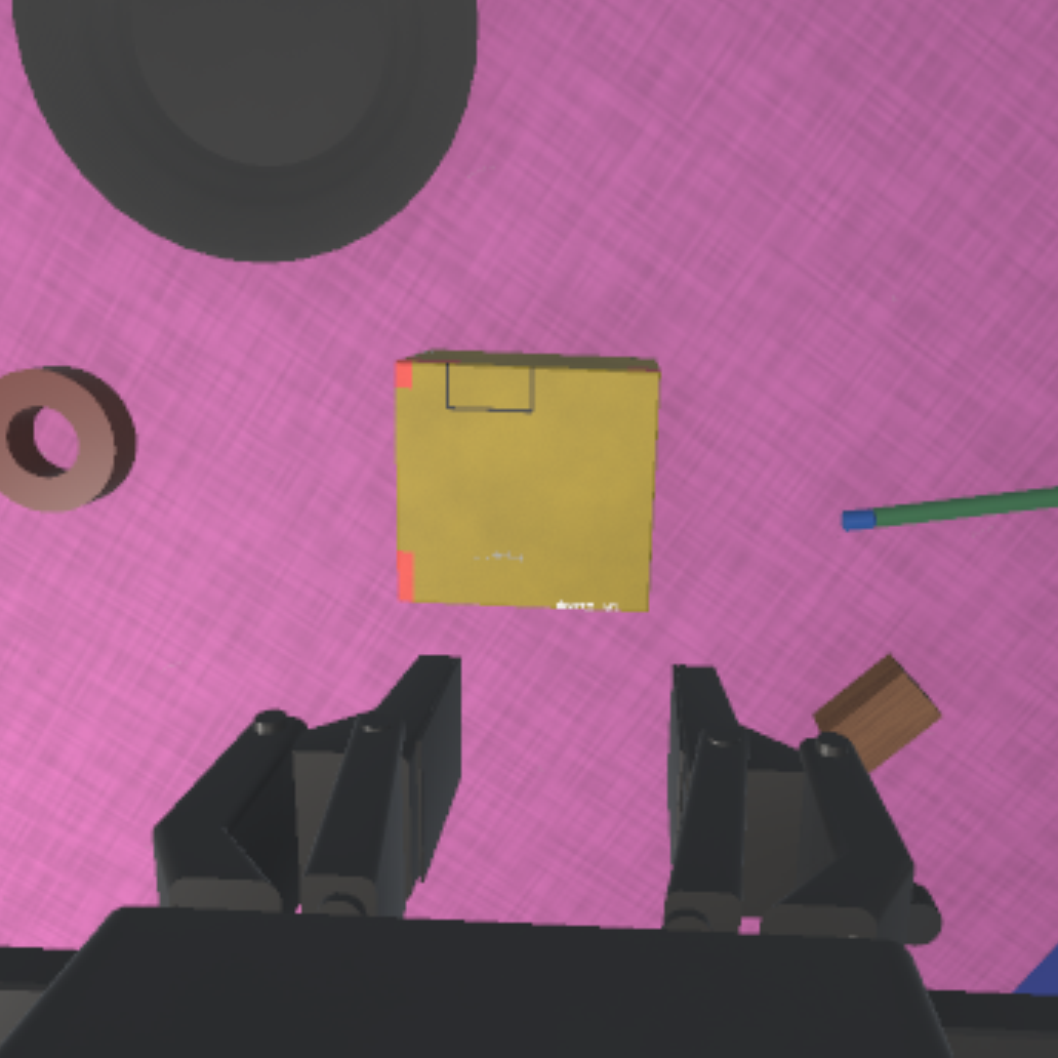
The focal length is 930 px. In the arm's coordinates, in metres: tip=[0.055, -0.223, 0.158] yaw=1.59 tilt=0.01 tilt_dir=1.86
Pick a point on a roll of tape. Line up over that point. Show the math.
Roll of tape: at (19, 450)
Spot straight below the gripper: (600, 484)
Offset right in the picture ≈ -0.263 m
Offset up in the picture ≈ -0.006 m (measured in the arm's xy plane; from this camera angle, the point appears above the landing spot)
Picture right, in the arm's axes = (cos(yaw), sin(yaw)) = (cos(1.59), sin(1.59)) = (-0.019, 1.000)
Picture up, in the arm's axes = (-sin(yaw), cos(yaw)) = (-1.000, -0.019)
Move = offset right × picture right + offset up × picture up = -0.263 × (-0.019, 1.000) + (-0.006) × (-1.000, -0.019) = (0.011, -0.263) m
Target = tip + move = (0.055, -0.223) + (0.011, -0.263) = (0.066, -0.486) m
Length of the move = √(0.011² + (-0.263)²) = 0.263 m
Lined up already (within 0.02 m)? 0.263 ≥ 0.02, so no
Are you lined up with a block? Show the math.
Block: at (878, 711)
Spot straight below the gripper: (600, 484)
Offset right in the picture ≈ 0.130 m
Offset up in the picture ≈ -0.112 m
Picture right, in the arm's axes = (cos(yaw), sin(yaw)) = (cos(1.59), sin(1.59)) = (-0.019, 1.000)
Picture up, in the arm's axes = (-sin(yaw), cos(yaw)) = (-1.000, -0.019)
Move = offset right × picture right + offset up × picture up = 0.130 × (-0.019, 1.000) + (-0.112) × (-1.000, -0.019) = (0.110, 0.132) m
Target = tip + move = (0.055, -0.223) + (0.110, 0.132) = (0.165, -0.091) m
Length of the move = √(0.110² + 0.132²) = 0.172 m
Lined up (within 0.02 m)? 0.172 ≥ 0.02, so no
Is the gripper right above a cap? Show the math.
Cap: at (924, 918)
Spot straight below the gripper: (600, 484)
Offset right in the picture ≈ 0.165 m
Offset up in the picture ≈ -0.223 m
Picture right, in the arm's axes = (cos(yaw), sin(yaw)) = (cos(1.59), sin(1.59)) = (-0.019, 1.000)
Picture up, in the arm's axes = (-sin(yaw), cos(yaw)) = (-1.000, -0.019)
Move = offset right × picture right + offset up × picture up = 0.165 × (-0.019, 1.000) + (-0.223) × (-1.000, -0.019) = (0.220, 0.169) m
Target = tip + move = (0.055, -0.223) + (0.220, 0.169) = (0.275, -0.054) m
Length of the move = √(0.220² + 0.169²) = 0.277 m
Lined up (within 0.02 m)? 0.277 ≥ 0.02, so no
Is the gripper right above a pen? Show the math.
Pen: at (991, 505)
Spot straight below the gripper: (600, 484)
Offset right in the picture ≈ 0.175 m
Offset up in the picture ≈ -0.015 m
Picture right, in the arm's axes = (cos(yaw), sin(yaw)) = (cos(1.59), sin(1.59)) = (-0.019, 1.000)
Picture up, in the arm's axes = (-sin(yaw), cos(yaw)) = (-1.000, -0.019)
Move = offset right × picture right + offset up × picture up = 0.175 × (-0.019, 1.000) + (-0.015) × (-1.000, -0.019) = (0.012, 0.175) m
Target = tip + move = (0.055, -0.223) + (0.012, 0.175) = (0.067, -0.048) m
Length of the move = √(0.012² + 0.175²) = 0.175 m
Lined up (within 0.02 m)? 0.175 ≥ 0.02, so no
